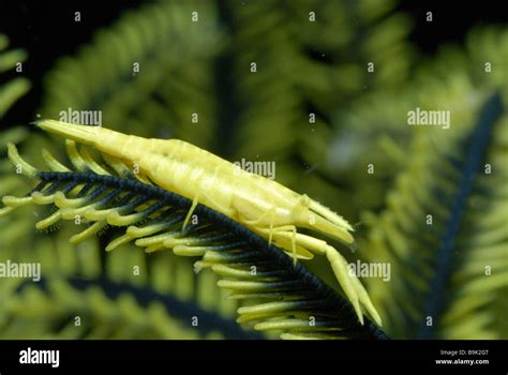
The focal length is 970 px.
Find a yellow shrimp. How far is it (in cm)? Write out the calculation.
Pixel: (232, 194)
Endpoints: (45, 120), (379, 319)
Size in pixels = √((379 − 45)² + (319 − 120)²) = 389 px
True size ≈ 2.2 cm
Distance from the camera = focal length × true size / size in pixels = 970 × 2.2 / 389 = 5.5 cm
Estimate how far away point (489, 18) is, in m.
0.067
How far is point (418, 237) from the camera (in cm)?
5.8
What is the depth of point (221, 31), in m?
0.066
